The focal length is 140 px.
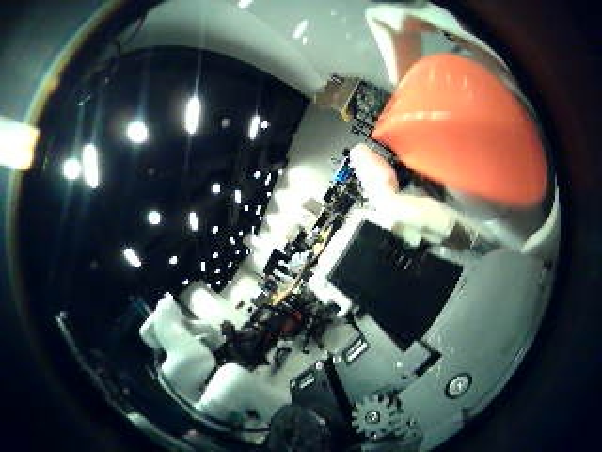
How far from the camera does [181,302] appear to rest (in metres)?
4.226

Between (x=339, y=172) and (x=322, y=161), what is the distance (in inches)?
57.46

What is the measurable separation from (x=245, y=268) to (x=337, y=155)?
7288 millimetres

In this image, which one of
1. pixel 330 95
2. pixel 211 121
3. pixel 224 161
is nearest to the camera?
pixel 330 95

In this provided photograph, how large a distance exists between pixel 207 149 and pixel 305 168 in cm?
391.1

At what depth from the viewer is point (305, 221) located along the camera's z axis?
6468mm

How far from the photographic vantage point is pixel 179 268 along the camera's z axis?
396.3 centimetres

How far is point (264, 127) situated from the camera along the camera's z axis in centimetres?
377.8

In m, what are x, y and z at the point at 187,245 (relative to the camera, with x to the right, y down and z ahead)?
(-3.669, 0.753, 3.902)

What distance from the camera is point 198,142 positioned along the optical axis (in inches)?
101.86

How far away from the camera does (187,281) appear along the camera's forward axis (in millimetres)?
4671

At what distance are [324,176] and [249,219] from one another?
4029 mm

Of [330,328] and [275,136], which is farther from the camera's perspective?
[275,136]

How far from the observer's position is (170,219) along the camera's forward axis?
286.7 centimetres

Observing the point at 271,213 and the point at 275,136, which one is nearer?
the point at 275,136

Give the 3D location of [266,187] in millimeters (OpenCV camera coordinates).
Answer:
(-1526, -1645, 6444)

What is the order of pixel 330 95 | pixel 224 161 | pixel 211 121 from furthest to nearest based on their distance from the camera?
pixel 224 161, pixel 211 121, pixel 330 95

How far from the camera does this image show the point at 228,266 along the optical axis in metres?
6.941

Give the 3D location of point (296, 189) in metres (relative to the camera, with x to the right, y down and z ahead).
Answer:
(-0.126, -1.513, 6.349)

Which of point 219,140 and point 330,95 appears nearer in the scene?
point 330,95

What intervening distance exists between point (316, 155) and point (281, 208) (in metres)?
2.973

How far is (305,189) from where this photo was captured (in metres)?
6.140

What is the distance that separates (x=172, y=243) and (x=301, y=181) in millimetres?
5355
